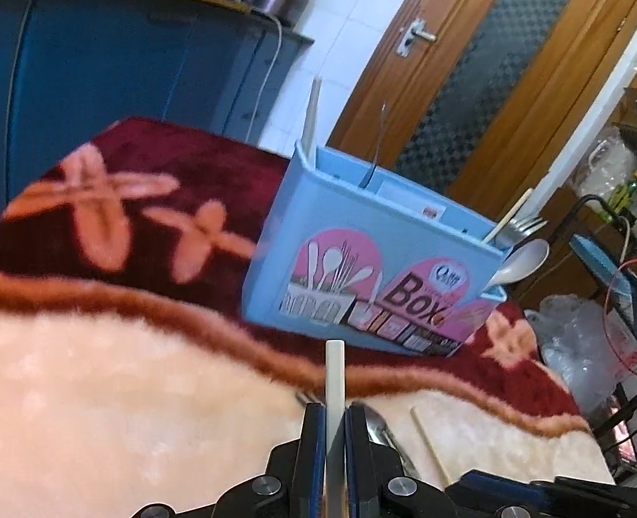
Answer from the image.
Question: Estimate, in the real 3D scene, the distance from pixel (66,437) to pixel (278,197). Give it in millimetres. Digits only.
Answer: 180

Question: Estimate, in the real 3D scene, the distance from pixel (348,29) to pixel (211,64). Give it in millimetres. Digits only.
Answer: 703

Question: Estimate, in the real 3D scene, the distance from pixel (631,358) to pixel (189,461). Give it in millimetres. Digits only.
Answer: 658

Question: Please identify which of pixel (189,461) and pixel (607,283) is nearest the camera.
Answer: pixel (189,461)

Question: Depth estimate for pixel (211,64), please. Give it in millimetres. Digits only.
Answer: 898

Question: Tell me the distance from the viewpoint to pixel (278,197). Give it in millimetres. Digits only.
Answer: 227

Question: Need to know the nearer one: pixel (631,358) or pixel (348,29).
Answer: pixel (631,358)

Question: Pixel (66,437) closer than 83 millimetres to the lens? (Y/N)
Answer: N

